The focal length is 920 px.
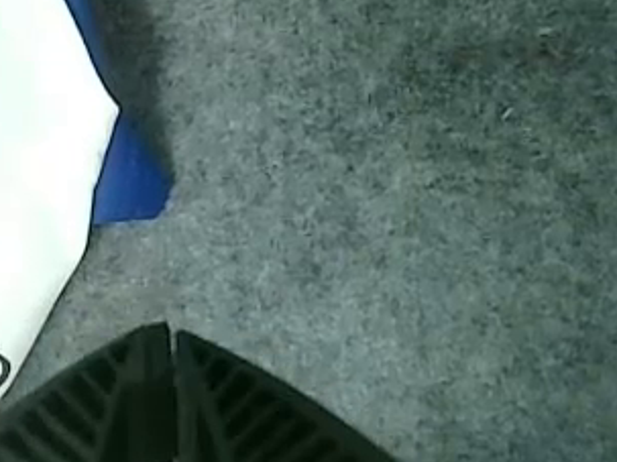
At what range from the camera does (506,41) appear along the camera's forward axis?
9.78 inches

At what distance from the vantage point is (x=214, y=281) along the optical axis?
0.252 metres

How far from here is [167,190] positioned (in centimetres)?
24.8

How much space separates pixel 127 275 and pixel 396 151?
0.266 ft

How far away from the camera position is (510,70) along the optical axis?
249 mm

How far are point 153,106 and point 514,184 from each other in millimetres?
99

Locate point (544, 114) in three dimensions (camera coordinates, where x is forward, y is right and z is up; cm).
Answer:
(25.0, 6.2, 3.1)

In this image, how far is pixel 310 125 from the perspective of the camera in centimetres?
25.0

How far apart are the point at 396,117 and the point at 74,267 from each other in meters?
0.094

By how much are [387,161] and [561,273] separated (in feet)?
0.178

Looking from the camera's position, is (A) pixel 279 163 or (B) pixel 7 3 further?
(A) pixel 279 163

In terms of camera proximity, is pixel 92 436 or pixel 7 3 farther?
pixel 7 3

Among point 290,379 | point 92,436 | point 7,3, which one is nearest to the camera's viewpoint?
point 92,436

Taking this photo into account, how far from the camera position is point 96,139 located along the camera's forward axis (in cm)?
21.6

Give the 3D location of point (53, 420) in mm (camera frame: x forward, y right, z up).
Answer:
(105, -29, -22)

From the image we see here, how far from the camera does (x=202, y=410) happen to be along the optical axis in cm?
11.0

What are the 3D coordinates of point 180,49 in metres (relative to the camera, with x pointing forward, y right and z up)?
(0.248, -0.035, 0.050)

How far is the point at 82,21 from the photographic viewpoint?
212 millimetres

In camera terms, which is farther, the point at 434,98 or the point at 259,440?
the point at 434,98

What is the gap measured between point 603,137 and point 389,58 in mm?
60

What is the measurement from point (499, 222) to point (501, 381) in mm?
42

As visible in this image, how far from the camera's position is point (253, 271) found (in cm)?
25.2

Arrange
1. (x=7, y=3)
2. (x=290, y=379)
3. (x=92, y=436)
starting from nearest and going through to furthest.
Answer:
(x=92, y=436) < (x=7, y=3) < (x=290, y=379)
